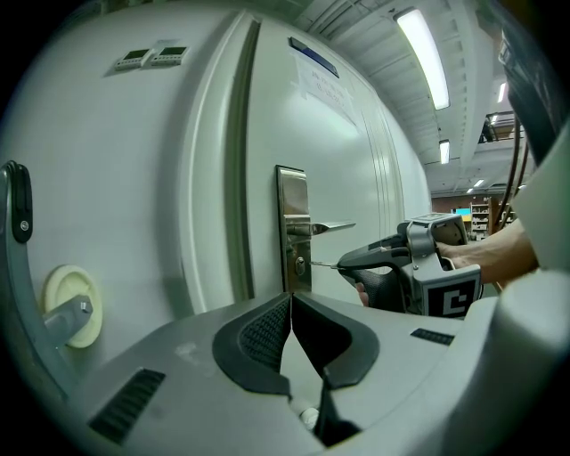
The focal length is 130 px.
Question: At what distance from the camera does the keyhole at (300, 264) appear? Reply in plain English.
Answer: The keyhole at (300, 264) is at a depth of 26.3 cm.

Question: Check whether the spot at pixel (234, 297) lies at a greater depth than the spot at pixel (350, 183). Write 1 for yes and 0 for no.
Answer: 0

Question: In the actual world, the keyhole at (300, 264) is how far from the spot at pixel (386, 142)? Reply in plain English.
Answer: The distance of the keyhole at (300, 264) from the spot at pixel (386, 142) is about 95.8 cm.

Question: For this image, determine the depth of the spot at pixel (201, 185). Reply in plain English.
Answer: The spot at pixel (201, 185) sits 18.8 cm from the camera.

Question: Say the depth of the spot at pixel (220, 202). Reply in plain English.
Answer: The spot at pixel (220, 202) lies at roughly 20.3 cm from the camera.

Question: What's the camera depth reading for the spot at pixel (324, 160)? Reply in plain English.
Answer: The scene depth at the spot at pixel (324, 160) is 32.2 cm.

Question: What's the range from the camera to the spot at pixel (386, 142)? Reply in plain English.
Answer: In this image, the depth of the spot at pixel (386, 142) is roughly 66.4 cm.

